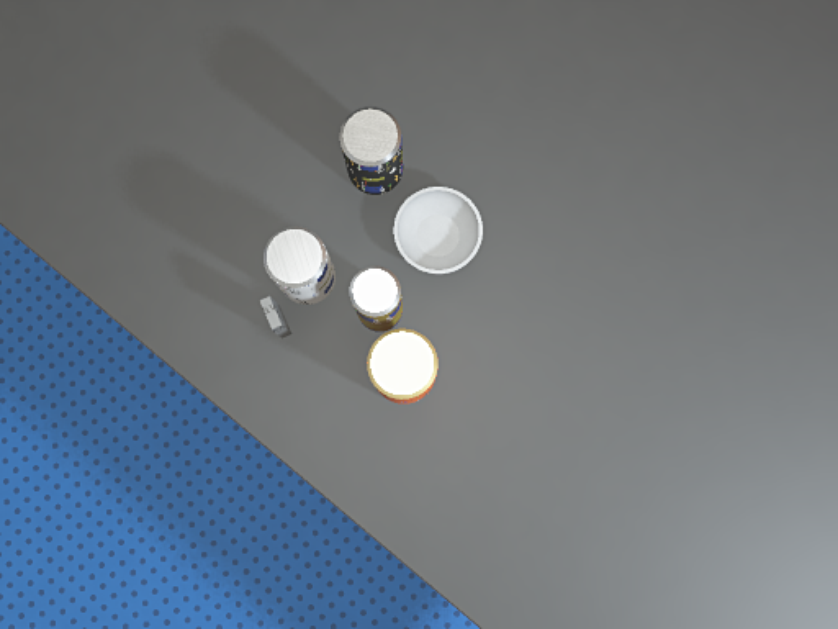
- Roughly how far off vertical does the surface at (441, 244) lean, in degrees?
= 90
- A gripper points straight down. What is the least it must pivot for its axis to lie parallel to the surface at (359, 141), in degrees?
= 90
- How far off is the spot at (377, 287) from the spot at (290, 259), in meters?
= 0.097
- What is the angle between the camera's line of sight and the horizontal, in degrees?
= 82
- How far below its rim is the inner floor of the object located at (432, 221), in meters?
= 0.028
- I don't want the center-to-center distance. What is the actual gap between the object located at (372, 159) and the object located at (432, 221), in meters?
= 0.027
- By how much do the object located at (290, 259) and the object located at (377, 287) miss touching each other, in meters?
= 0.034
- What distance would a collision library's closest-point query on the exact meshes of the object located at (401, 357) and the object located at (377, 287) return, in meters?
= 0.014
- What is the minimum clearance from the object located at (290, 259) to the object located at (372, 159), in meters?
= 0.087
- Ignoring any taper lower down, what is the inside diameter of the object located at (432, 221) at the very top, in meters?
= 0.093
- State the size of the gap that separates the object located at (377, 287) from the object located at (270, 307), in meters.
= 0.080
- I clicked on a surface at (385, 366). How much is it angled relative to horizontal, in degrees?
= 0
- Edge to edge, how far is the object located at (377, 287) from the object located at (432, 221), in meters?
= 0.033
